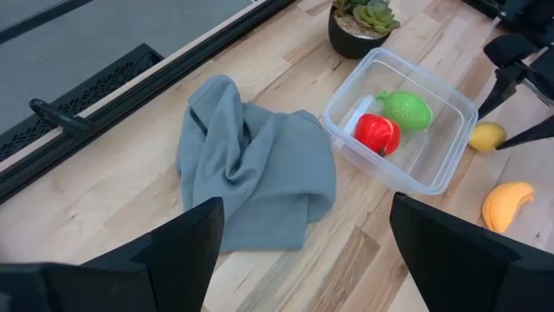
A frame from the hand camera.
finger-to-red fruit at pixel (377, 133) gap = 0.27 m
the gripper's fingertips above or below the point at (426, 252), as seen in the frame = above
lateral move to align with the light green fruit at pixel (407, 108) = right by 0.17 m
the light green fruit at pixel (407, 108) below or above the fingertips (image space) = above
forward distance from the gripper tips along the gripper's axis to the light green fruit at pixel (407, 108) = 0.30 m
